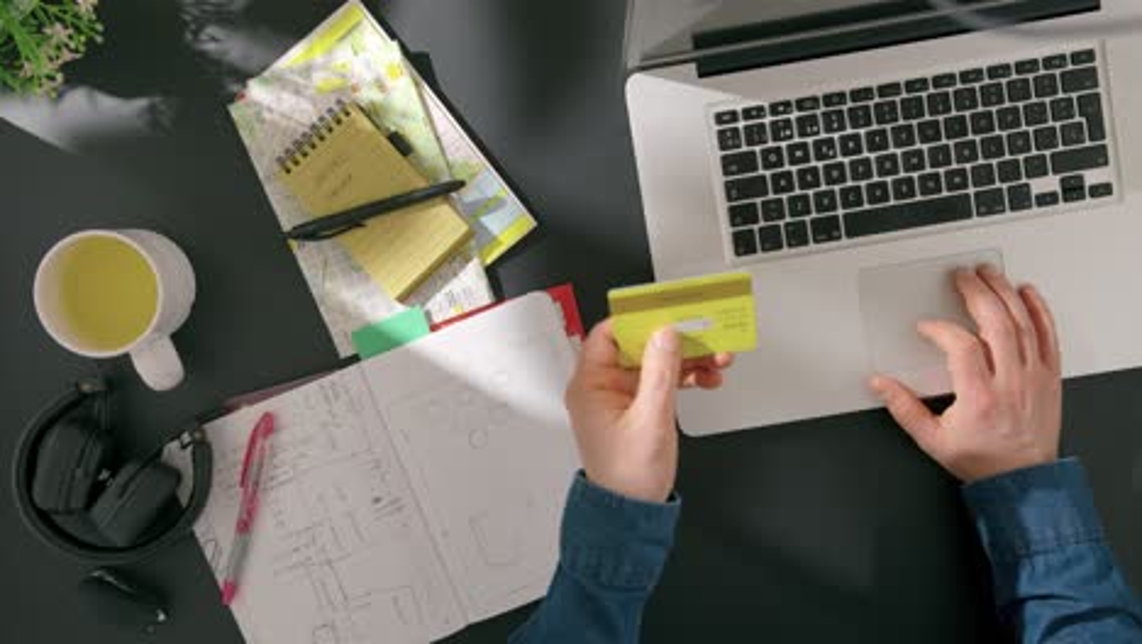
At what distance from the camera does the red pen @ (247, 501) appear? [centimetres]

About 113.9 centimetres

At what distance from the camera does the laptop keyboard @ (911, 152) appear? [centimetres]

About 106.4 centimetres

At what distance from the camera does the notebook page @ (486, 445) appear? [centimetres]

About 112.0 centimetres

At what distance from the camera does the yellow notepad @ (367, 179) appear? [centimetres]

About 111.5 centimetres

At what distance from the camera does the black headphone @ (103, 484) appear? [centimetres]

About 113.8 centimetres

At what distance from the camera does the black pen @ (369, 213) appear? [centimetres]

About 110.9 centimetres

